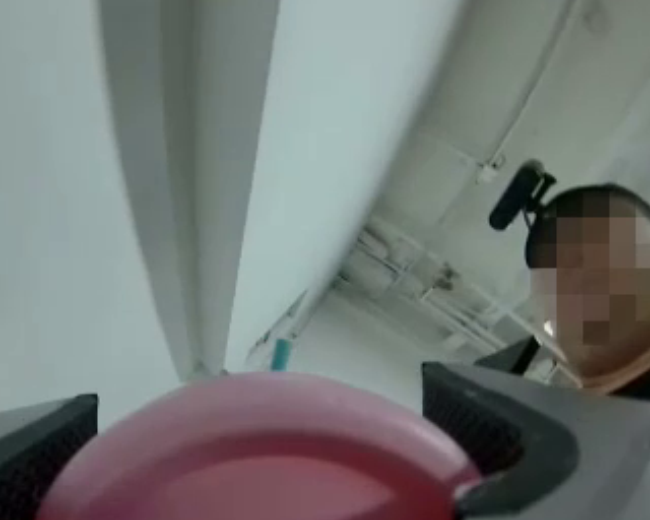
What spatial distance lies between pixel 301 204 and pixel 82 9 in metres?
0.659

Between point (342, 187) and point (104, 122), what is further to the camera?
point (342, 187)

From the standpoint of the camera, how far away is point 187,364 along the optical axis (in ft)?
4.768

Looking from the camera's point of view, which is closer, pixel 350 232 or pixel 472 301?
pixel 350 232

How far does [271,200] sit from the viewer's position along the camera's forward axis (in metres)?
0.626

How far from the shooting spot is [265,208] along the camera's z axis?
627 millimetres

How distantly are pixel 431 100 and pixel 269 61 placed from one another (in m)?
1.730

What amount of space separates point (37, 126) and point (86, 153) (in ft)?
0.307

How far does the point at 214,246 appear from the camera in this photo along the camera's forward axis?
28.79 inches

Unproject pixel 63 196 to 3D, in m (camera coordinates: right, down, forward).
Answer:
(-0.399, -0.092, 0.359)

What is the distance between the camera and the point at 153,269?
0.704 m

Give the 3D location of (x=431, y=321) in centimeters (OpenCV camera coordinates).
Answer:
(103.0, 60.0, 298.0)

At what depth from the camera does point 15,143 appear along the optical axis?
0.802ft

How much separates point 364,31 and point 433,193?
1.783 metres

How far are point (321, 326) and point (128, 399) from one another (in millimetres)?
1982

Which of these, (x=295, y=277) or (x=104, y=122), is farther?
(x=295, y=277)

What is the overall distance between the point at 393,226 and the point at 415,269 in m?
0.427

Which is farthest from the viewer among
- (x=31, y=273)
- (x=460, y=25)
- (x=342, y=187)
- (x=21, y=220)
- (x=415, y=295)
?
(x=415, y=295)

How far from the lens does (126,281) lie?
0.633 meters

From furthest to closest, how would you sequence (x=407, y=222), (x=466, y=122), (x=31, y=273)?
(x=407, y=222)
(x=466, y=122)
(x=31, y=273)

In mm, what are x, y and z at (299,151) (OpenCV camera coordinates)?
(-48, -224, 605)

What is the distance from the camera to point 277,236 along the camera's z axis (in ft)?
2.664

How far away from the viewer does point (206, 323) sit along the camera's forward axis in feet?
3.715
